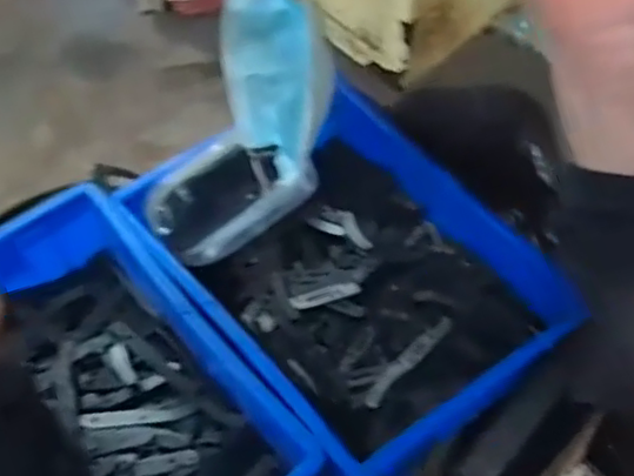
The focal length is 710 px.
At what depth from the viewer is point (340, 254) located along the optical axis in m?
0.808

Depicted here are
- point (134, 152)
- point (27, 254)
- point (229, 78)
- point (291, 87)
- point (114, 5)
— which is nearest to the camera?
point (291, 87)

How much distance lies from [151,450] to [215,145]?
1.031 ft

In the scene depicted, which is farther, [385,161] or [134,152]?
[134,152]

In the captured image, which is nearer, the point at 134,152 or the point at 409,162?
the point at 409,162

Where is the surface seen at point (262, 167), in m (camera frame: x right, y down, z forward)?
(-0.049, -0.065, 0.655)

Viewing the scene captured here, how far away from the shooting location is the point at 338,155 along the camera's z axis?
0.907 m

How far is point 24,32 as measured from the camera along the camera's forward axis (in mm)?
1634

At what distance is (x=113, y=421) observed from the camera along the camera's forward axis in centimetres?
73.2

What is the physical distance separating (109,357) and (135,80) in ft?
4.166

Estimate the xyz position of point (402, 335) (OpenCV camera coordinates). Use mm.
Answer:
(92, 104, 758)

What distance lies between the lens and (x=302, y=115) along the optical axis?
53.8cm

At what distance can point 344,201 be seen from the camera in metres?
0.866

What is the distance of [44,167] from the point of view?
5.496 feet

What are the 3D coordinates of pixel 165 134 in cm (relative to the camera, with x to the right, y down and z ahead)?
(-37.9, -26.1, 180.8)

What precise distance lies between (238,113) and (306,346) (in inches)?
10.94

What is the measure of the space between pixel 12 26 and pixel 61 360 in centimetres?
113.7

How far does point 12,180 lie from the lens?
5.441 feet

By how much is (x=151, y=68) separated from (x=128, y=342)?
1.395 metres

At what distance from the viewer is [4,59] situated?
1.617 metres

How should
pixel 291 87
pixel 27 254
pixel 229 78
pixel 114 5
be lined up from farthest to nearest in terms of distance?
1. pixel 114 5
2. pixel 27 254
3. pixel 229 78
4. pixel 291 87

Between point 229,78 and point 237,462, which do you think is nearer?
point 229,78

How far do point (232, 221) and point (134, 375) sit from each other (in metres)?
0.197
